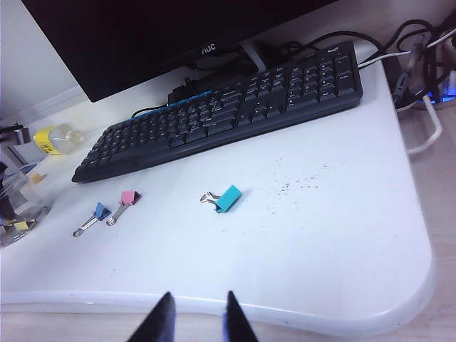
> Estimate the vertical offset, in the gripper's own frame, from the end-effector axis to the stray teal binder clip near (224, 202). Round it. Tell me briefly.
It's 4 in down in the gripper's frame.
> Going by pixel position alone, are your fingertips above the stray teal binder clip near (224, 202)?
No.
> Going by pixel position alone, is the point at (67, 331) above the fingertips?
No.
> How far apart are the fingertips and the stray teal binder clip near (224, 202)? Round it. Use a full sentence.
The Euclidean distance from the gripper fingertips to the stray teal binder clip near (224, 202) is 8 in.
